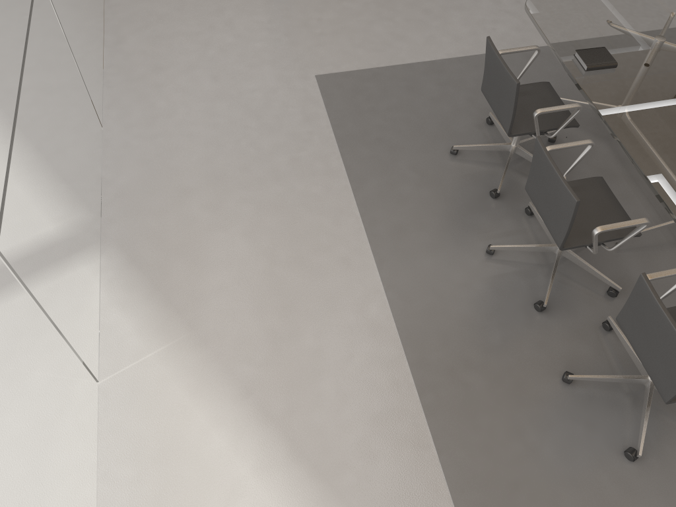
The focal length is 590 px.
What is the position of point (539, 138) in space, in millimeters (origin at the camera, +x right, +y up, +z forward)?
(954, 543, 2777)

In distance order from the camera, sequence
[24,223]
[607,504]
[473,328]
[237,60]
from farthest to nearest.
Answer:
[237,60]
[473,328]
[607,504]
[24,223]

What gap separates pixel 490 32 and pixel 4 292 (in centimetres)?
405

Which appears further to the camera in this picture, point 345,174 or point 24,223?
point 345,174

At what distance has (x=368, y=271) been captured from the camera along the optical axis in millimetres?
3285

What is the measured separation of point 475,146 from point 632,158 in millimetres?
1103

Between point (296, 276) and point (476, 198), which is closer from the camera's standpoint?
point (296, 276)

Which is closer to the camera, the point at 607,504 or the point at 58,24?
the point at 607,504

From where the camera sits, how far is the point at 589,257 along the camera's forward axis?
3364 mm

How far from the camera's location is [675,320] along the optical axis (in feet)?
8.64

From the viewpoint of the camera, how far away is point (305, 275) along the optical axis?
326cm

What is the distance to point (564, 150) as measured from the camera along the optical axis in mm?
3880

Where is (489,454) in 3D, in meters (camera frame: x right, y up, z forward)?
(0.70, -0.92, 2.69)

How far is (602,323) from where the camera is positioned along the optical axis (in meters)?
3.09

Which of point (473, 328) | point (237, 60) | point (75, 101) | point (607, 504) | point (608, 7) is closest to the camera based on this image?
point (607, 504)

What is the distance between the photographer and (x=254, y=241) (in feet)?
11.2

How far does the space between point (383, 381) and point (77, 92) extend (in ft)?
7.94

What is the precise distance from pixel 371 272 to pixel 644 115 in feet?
5.36

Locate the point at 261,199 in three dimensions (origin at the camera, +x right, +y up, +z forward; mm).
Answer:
(-472, 334, 3591)

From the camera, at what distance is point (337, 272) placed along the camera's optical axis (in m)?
3.28

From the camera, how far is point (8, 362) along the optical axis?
191 cm

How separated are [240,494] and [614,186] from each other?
286 centimetres

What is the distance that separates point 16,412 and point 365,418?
4.90ft
